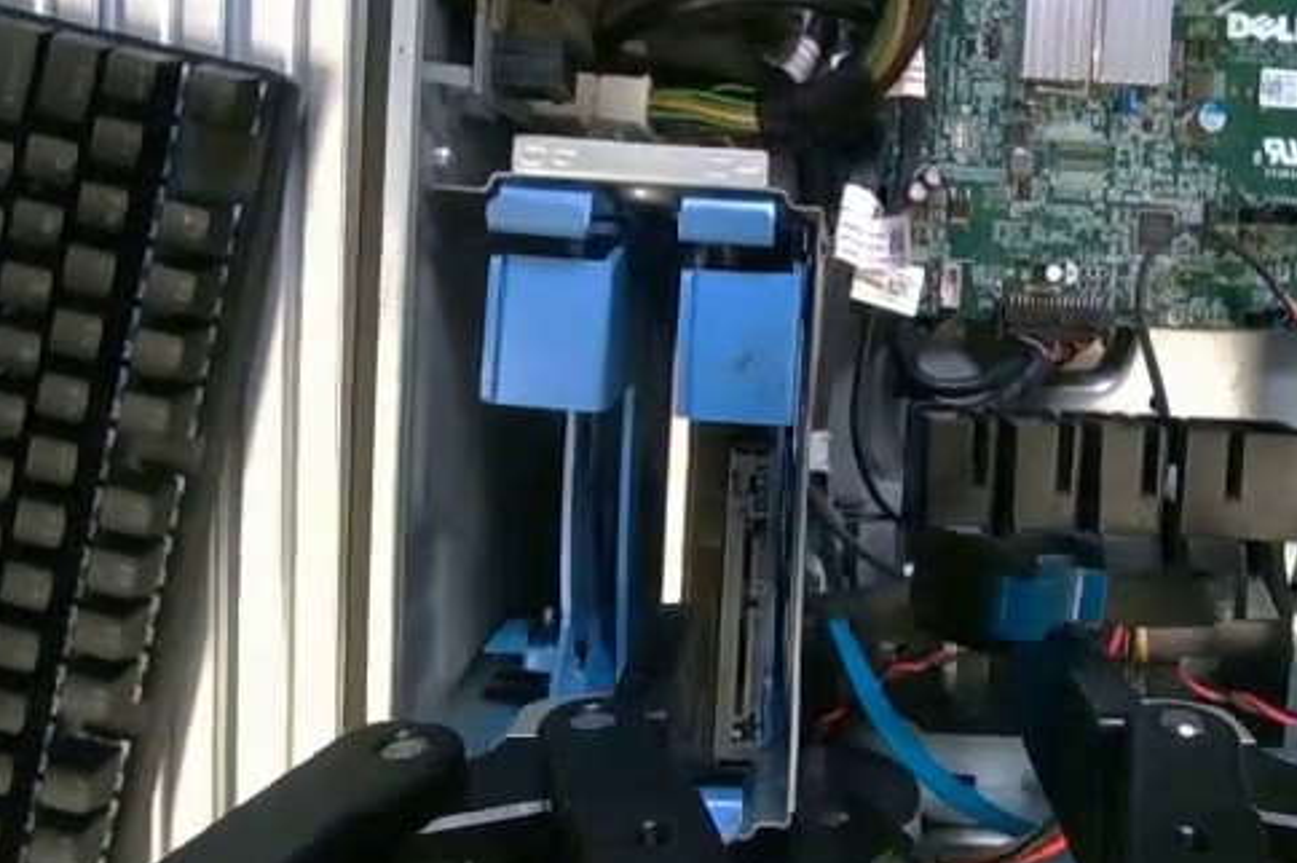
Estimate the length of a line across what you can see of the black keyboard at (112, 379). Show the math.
True size ≈ 25.0 cm
Opposite edges: (112, 38), (112, 848)
Size in the image = 848 - 38 = 810 px
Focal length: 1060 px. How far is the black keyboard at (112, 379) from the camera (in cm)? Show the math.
Depth = focal length × true size / size in the image = 1060 × 25.0 / 810 = 32.7 cm
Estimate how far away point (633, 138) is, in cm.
24.6
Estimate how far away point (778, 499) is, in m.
0.194
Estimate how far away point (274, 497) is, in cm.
34.8
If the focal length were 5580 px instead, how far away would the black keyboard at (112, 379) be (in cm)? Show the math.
Depth = focal length × true size / size in the image = 5580 × 25.0 / 810 = 172.2 cm
